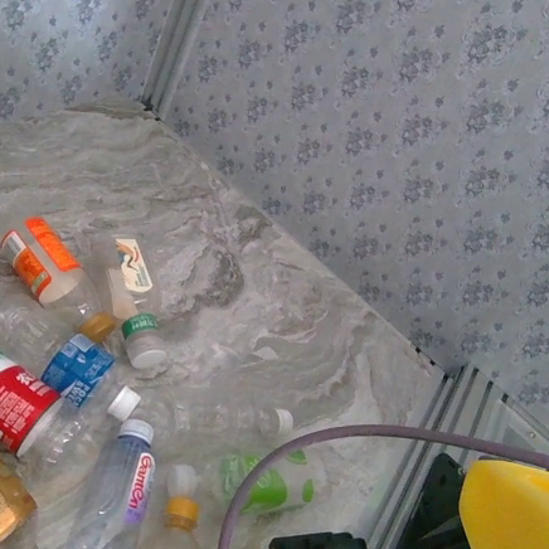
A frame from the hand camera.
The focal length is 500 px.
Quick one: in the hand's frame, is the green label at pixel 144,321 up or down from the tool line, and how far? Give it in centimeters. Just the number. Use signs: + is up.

-17.8

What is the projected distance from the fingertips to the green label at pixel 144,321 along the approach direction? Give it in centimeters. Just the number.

40.5

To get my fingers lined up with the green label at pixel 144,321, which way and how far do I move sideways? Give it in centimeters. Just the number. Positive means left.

7.5

